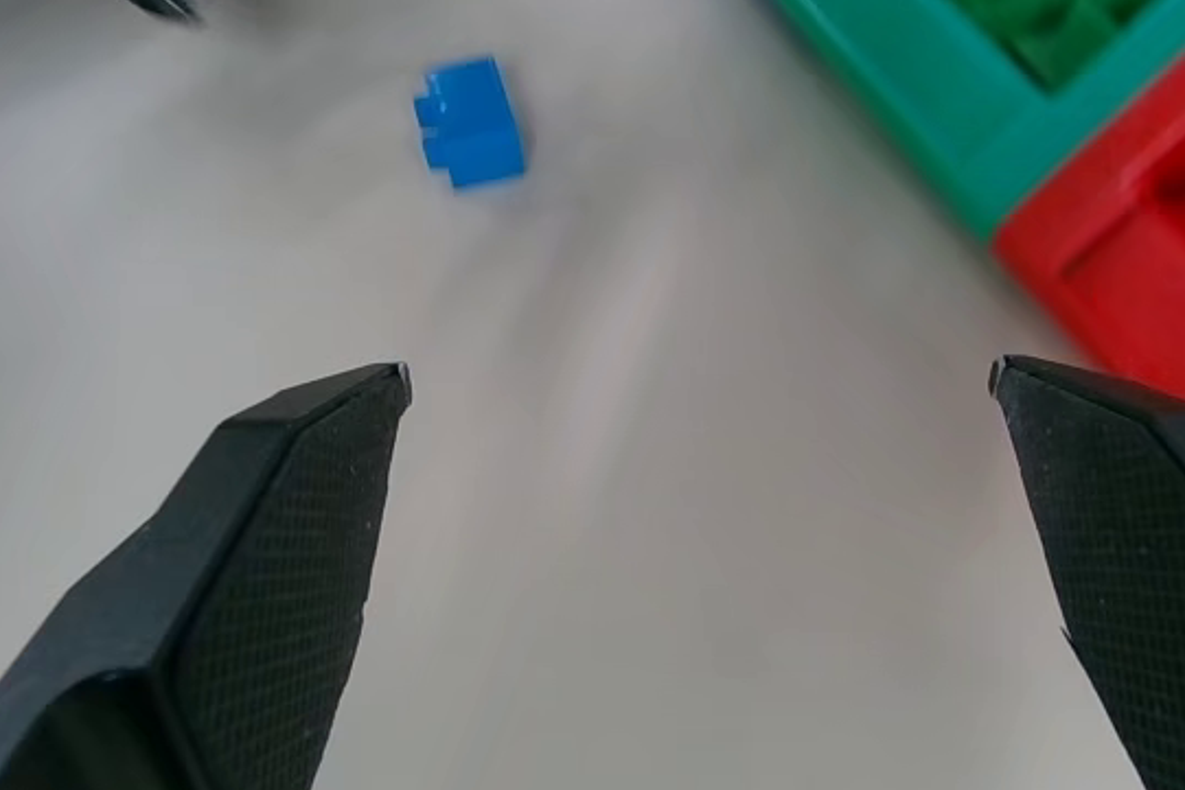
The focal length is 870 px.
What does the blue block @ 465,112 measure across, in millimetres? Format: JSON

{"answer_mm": 23}

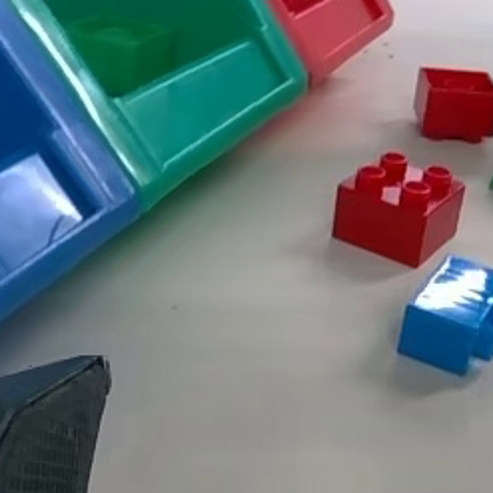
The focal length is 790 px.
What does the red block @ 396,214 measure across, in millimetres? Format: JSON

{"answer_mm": 26}

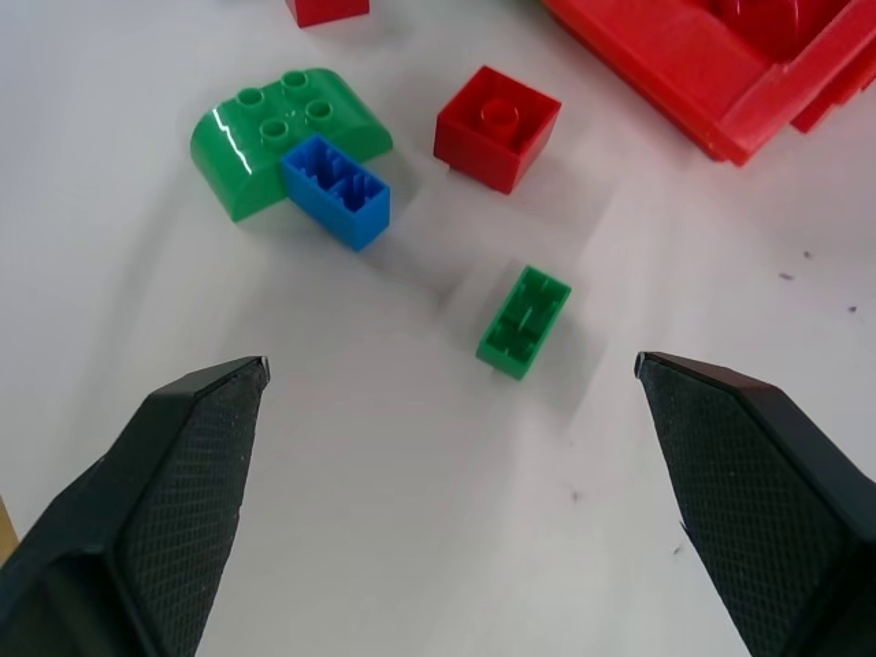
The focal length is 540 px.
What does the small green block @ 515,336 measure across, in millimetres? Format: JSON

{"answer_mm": 15}

